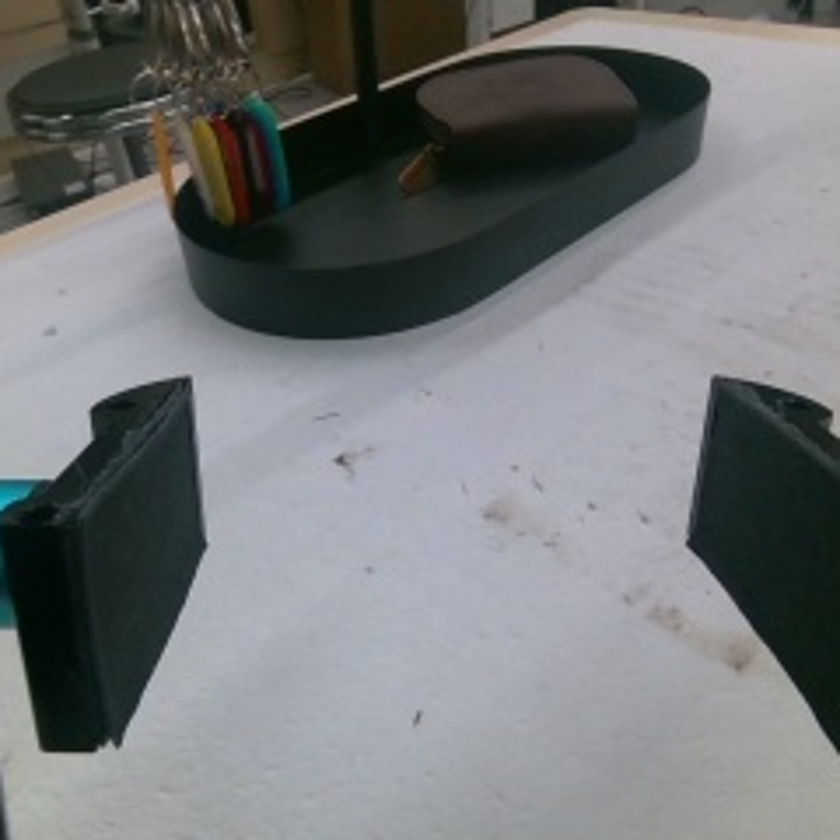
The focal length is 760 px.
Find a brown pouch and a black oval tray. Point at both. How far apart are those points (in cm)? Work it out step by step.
Brown pouch: at (537, 110), depth ≈ 38.3 cm
Black oval tray: at (362, 267), depth ≈ 26.7 cm
Gap across the image ≈ 13.4 cm
Depth gap = 38.3 − 26.7 = 11.6 cm
Straight-line distance = √(gap across the image² + depth gap²) = √(13.4² + 11.6²) = 17.7 cm
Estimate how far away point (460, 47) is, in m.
2.467
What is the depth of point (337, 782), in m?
0.158
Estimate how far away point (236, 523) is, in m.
0.218
